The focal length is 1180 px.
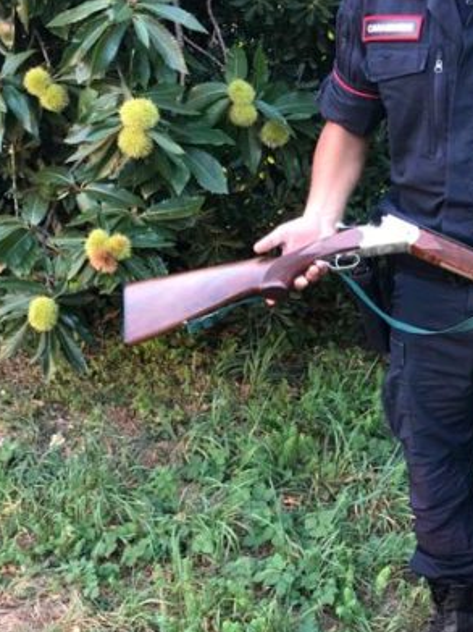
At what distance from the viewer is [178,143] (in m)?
3.60

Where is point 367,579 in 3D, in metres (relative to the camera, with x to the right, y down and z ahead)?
(0.39, 0.79, 3.47)

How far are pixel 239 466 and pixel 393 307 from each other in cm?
134

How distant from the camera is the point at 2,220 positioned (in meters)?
3.97

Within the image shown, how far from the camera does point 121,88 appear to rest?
3.50 meters

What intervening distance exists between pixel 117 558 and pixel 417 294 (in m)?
1.46

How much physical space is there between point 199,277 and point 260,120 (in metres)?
1.17

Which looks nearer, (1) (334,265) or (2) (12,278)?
(1) (334,265)

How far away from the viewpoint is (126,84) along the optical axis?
352 cm

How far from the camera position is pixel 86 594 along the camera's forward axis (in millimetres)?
3449

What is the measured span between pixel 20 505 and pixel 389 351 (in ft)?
5.06

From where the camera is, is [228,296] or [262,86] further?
[262,86]

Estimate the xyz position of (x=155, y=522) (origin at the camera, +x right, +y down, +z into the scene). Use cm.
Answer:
(-25, 65, 370)

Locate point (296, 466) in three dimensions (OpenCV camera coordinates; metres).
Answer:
(0.20, 0.51, 4.00)

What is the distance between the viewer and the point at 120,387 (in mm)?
4613

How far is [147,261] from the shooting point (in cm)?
373

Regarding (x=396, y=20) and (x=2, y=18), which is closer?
(x=396, y=20)

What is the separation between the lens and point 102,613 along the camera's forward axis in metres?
3.38

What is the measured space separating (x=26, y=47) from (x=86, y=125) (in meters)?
0.48

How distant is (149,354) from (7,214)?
831 mm

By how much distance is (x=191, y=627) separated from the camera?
10.5ft
